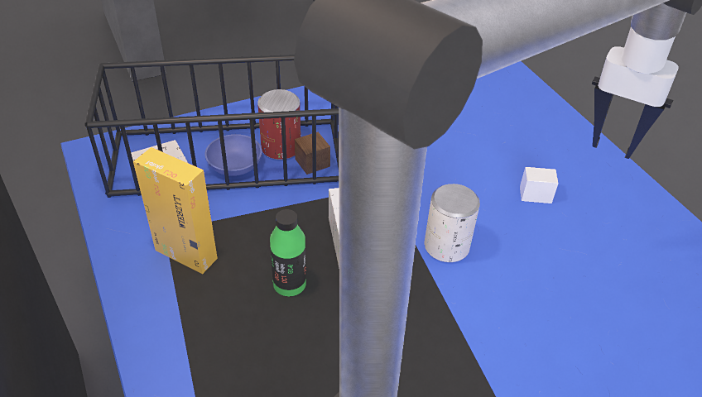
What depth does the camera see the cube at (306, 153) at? 1.21 meters.
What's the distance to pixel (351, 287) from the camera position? 0.49 meters.
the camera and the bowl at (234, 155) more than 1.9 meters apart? No.
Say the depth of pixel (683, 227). 1.17 meters.
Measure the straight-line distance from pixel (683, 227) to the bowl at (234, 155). 0.80 meters.
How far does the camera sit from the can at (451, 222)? 1.03 meters.
